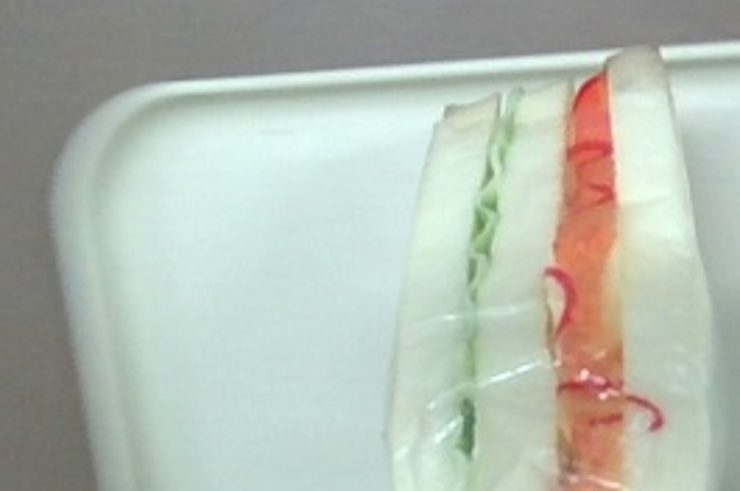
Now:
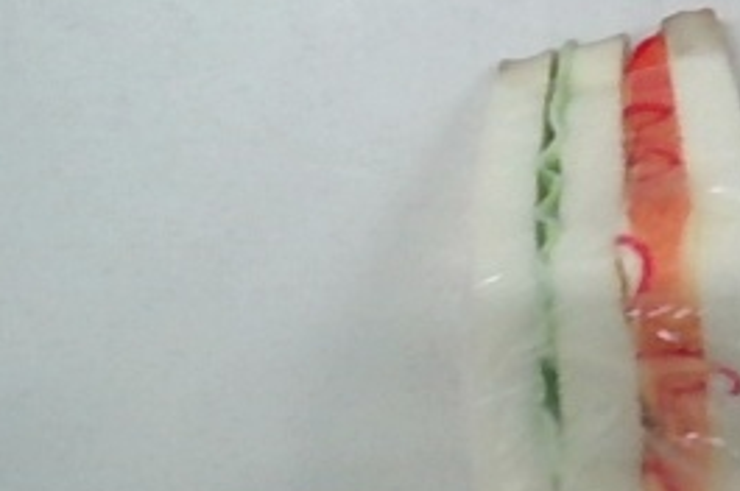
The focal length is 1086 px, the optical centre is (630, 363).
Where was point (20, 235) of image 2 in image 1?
[352, 344]
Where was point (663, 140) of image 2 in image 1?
moved
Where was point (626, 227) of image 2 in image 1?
moved
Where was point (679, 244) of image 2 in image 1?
moved
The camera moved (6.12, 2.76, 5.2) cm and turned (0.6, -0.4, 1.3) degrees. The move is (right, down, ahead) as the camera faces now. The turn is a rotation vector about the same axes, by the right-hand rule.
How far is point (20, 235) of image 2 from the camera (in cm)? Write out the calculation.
In image 1: (352, 344)
Lens distortion: small
With the camera's turn undone = (352, 344) rotated by (-0.6, 0.4, -1.3) degrees = (360, 362)
Parallax in x = 360 - 20 = 340 px
Pixels from centre = 360 - 630 = -270 px
Depth = (focal length * move right - pixels from centre * move ahead) / parallax = (1086 * 6.12 - (-270) * 5.2) / 340 = (6646.32 - (-1404)) / 340 = 8050.32 / 340 = 23.7 cm
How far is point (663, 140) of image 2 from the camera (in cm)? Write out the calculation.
In image 1: it moved, so can't triangulate
Depth ~ 17.6 cm
